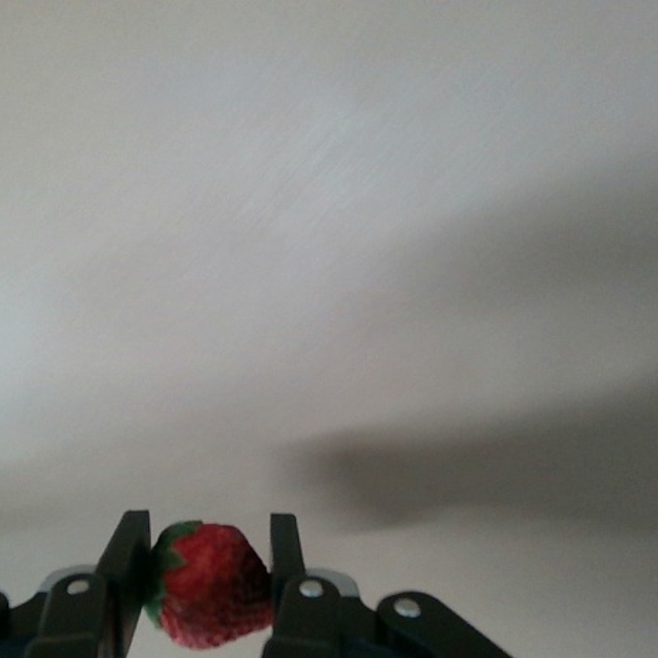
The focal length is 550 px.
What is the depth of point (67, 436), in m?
0.261
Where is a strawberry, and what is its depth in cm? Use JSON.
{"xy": [208, 594], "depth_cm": 13.6}
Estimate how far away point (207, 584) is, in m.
0.137
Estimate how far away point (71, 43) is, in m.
0.209
